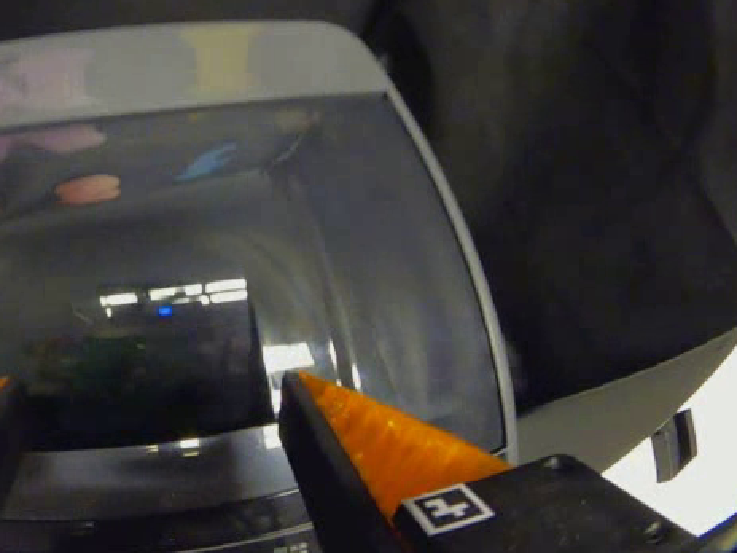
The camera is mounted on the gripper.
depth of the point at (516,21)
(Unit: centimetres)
63.2 centimetres
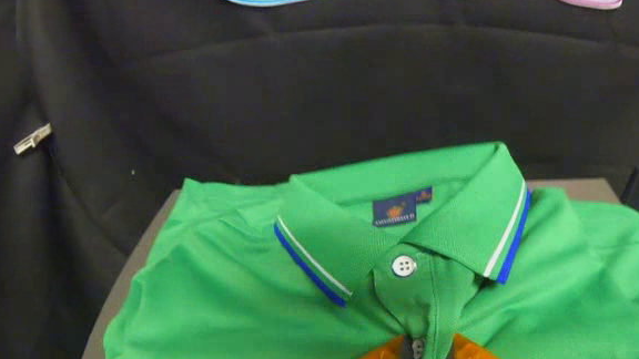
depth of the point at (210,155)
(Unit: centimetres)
81.2 centimetres
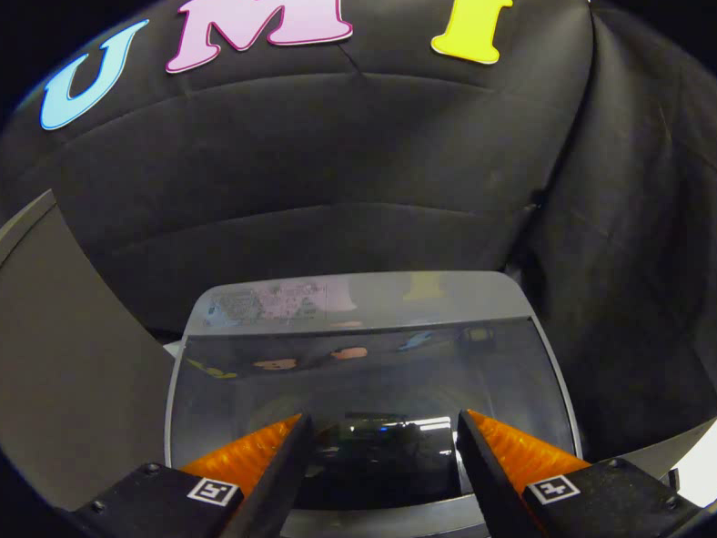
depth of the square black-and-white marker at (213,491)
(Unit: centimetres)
5.9 centimetres
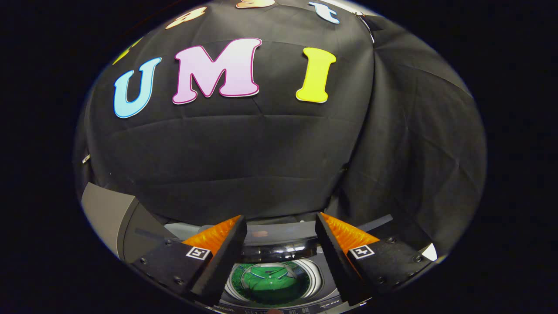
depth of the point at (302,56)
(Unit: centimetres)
41.1 centimetres
